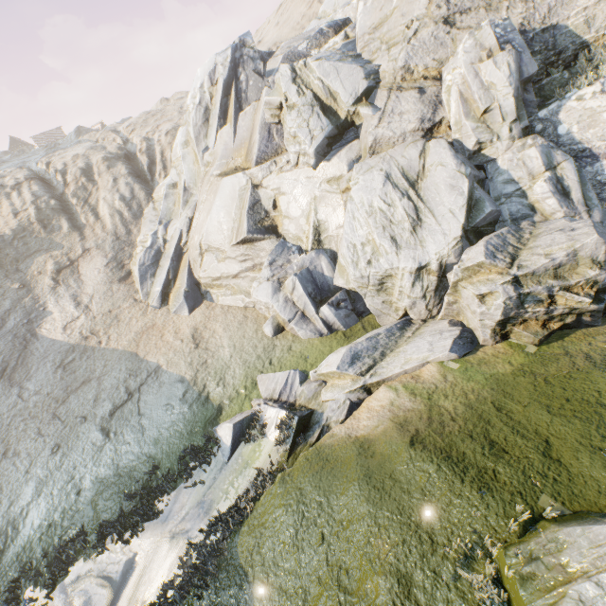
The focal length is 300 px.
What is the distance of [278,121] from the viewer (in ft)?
52.5

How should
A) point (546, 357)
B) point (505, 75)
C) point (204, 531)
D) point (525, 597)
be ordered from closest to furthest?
point (525, 597) < point (546, 357) < point (204, 531) < point (505, 75)

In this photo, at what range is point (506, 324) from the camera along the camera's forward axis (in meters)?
8.07

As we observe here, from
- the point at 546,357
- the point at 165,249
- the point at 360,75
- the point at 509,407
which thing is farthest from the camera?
the point at 165,249

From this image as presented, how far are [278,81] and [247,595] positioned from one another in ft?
64.2

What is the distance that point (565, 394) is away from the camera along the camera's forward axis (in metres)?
6.39

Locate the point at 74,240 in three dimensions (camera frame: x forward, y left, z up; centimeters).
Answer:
(2261, 1706, 463)

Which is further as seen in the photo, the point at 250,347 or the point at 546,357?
the point at 250,347

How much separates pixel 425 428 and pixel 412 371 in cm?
204

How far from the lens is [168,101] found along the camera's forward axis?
52.1 metres

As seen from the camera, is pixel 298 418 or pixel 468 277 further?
pixel 298 418

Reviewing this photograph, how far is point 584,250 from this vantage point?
703cm

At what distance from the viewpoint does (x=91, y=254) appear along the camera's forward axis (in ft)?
70.5

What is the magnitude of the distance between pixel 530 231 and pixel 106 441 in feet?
53.4

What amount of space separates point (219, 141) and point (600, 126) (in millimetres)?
17318

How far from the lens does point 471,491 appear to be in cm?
542

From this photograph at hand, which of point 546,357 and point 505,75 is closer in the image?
point 546,357

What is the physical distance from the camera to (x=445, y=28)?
1184cm

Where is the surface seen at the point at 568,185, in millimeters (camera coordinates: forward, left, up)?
(9156, -8026, 3562)

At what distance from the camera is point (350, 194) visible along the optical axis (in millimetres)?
12297

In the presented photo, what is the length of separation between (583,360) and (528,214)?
4.92 m

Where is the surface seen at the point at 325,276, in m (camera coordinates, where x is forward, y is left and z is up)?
(12.89, -0.95, 1.15)

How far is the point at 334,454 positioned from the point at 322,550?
202 centimetres
